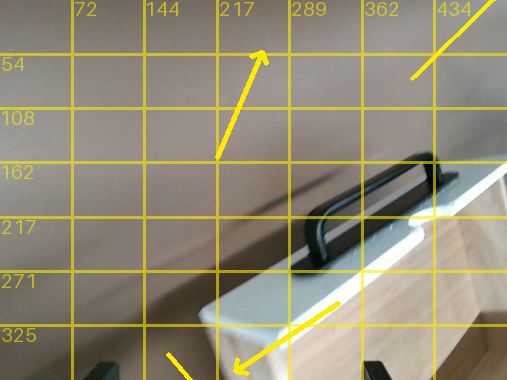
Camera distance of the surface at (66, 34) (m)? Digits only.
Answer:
0.322
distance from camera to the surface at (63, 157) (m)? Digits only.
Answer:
0.316
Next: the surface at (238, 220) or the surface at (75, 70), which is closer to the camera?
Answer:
surface at (75, 70)
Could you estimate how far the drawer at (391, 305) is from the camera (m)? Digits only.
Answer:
0.366
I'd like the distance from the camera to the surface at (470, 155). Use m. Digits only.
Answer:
0.716
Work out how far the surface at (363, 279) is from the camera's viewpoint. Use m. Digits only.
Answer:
0.244
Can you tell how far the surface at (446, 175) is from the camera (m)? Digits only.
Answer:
0.361
